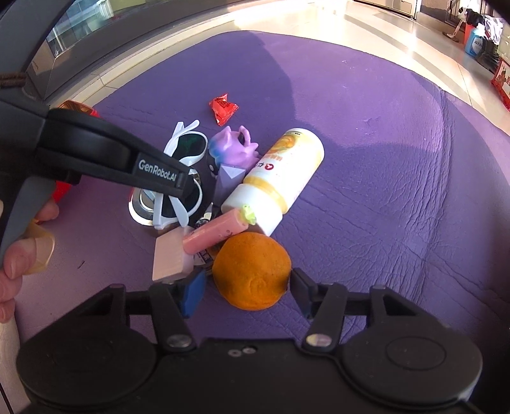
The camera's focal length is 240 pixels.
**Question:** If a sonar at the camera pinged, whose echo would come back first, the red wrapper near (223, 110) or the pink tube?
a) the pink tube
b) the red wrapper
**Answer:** a

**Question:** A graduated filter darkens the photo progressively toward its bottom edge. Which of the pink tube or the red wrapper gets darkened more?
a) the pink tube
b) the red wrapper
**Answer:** a

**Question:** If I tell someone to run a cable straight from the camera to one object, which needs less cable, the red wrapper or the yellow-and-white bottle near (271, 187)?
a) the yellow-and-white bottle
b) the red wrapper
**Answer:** a

